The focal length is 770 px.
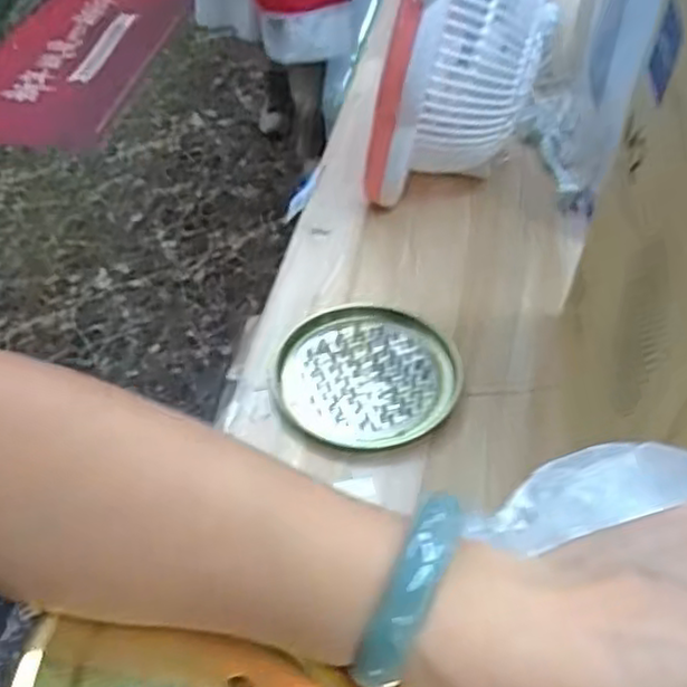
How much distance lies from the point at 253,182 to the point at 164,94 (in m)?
0.609

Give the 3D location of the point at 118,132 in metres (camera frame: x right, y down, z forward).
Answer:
(-0.718, -0.675, 2.534)

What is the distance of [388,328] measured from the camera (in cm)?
62.5

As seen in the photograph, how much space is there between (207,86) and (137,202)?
556mm

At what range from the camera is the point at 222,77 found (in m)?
2.542

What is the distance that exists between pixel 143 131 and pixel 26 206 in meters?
0.493

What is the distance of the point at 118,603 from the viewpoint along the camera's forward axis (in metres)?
0.237

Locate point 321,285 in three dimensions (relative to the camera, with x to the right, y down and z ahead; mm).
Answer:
(-19, -51, 687)

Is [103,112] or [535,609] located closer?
[535,609]

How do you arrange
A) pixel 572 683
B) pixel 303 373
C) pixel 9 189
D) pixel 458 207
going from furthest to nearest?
pixel 9 189 → pixel 458 207 → pixel 303 373 → pixel 572 683

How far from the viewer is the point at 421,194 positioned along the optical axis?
765mm

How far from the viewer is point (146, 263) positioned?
6.485 feet

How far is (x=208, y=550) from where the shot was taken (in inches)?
9.11

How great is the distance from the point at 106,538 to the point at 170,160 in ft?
7.003

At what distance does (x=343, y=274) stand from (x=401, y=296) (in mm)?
68

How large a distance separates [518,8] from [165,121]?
6.555ft

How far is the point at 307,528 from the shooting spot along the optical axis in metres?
0.230

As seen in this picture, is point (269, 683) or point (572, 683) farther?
point (269, 683)

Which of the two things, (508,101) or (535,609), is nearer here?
(535,609)

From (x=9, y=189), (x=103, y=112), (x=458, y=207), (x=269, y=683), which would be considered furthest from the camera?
(x=103, y=112)

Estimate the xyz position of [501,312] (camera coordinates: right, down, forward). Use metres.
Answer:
(0.134, -0.026, 0.652)

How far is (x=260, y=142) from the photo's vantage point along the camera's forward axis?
228.4 cm

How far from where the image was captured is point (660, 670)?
0.204 m
